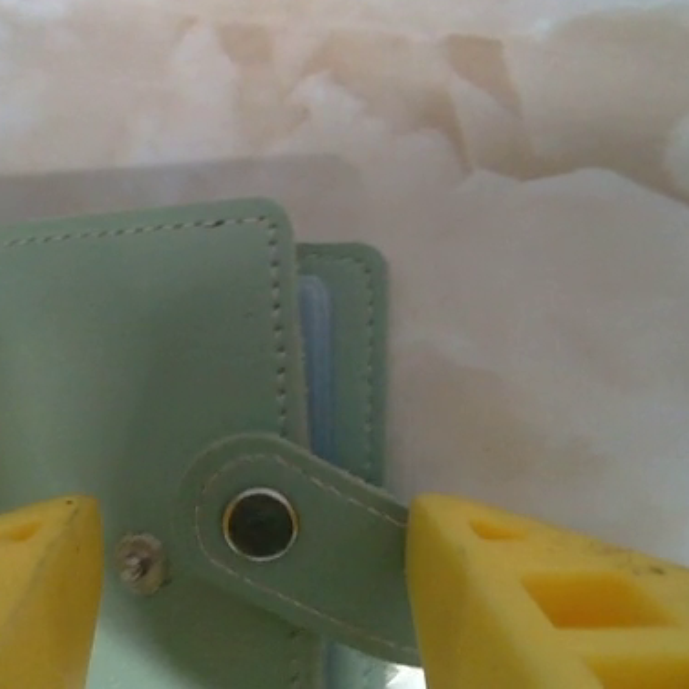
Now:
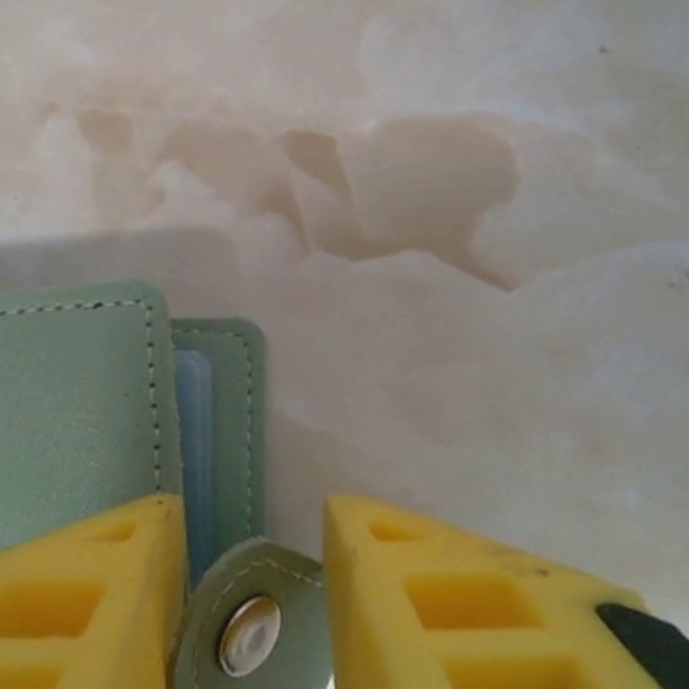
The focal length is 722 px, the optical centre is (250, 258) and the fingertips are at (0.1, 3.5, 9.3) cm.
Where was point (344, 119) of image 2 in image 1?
[514, 19]
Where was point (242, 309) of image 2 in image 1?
[389, 233]
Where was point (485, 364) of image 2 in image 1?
[679, 299]
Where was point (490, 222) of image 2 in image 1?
out of view
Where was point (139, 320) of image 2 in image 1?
[262, 239]
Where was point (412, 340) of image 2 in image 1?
[590, 270]
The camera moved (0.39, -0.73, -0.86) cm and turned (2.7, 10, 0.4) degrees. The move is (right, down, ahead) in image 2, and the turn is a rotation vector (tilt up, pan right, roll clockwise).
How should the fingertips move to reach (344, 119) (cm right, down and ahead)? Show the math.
In image 1: (514, 19)
Lens distortion: small
Corrected for the turn = (514, 19) rotated by (-2.7, -10, -0.4) degrees = (374, 65)
Parallax in y = 65 - 119 = -54 px
Pixels from centre = 65 - 258 = -193 px
Depth = (focal length × move down - pixels from centre × move ahead) / parallax = (722 × (-0.73) - (-193) × (-0.86)) / (-54) = (-527.06 - 165.98) / (-54) = -693.04 / (-54) = 12.8 cm
Right of the camera = (x - centre x) × depth / focal length = (344 - 250) × 12.8 / 722 = 1.7 cm
Down from the camera = (y - centre y) × depth / focal length = (119 - 258) × 12.8 / 722 = -2.5 cm
From the fingertips = (right, down, depth) - fingertips = (1.7, -2.5, 12.8) - (0.1, 3.5, 9.3) = (1.6, -6.0, 3.5) cm
Between the fingers? no
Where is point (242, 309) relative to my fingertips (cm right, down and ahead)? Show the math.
In image 1: (389, 233)
Lens distortion: small
Corrected for the turn = (389, 233) rotated by (-2.7, -10, -0.4) degrees = (261, 267)
Parallax in y = 267 - 309 = -42 px
Pixels from centre = 267 - 258 = 9 px
Depth = (focal length × move down - pixels from centre × move ahead) / parallax = (722 × (-0.73) - 9 × (-0.86)) / (-42) = (-527.06 - (-7.74)) / (-42) = -519.32 / (-42) = 12.4 cm
Right of the camera = (x - centre x) × depth / focal length = (242 - 250) × 12.4 / 722 = -0.1 cm
Down from the camera = (y - centre y) × depth / focal length = (309 - 258) × 12.4 / 722 = 0.9 cm
From the fingertips = (right, down, depth) - fingertips = (-0.1, 0.9, 12.4) - (0.1, 3.5, 9.3) = (-0.2, -2.6, 3.1) cm
Between the fingers? no
